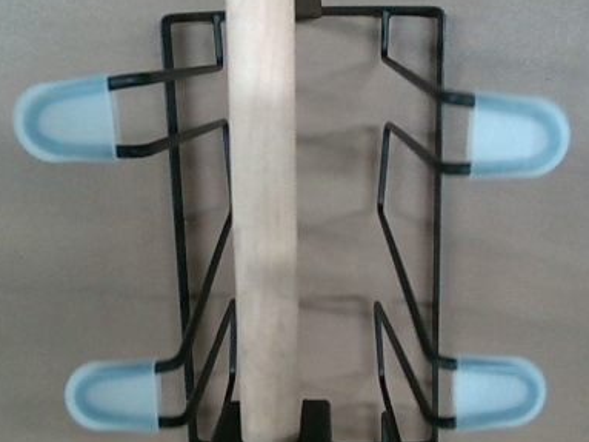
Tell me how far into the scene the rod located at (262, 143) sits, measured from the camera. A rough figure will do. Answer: Estimated at 12 cm.
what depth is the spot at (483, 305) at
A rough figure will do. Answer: 30 cm.
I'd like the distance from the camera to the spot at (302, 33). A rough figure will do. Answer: About 28 cm from the camera.
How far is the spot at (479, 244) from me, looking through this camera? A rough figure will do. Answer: Its depth is about 30 cm.
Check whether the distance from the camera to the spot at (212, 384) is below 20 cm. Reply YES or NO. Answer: NO
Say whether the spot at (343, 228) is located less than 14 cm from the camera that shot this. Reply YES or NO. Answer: NO
